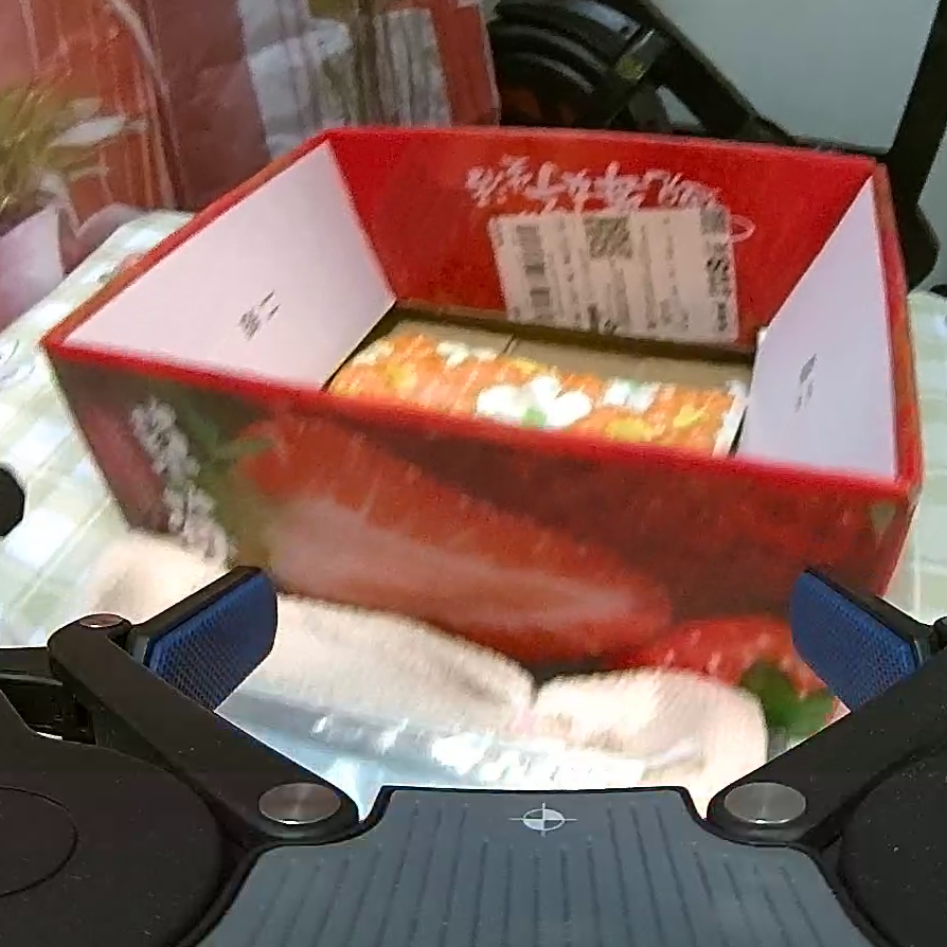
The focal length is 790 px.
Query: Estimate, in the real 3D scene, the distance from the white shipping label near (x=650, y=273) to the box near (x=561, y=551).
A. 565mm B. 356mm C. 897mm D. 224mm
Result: D
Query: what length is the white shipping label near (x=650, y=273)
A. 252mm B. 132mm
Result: B
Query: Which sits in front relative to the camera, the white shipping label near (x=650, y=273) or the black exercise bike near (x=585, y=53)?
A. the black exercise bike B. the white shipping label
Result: B
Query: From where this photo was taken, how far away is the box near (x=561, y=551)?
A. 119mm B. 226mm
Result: B
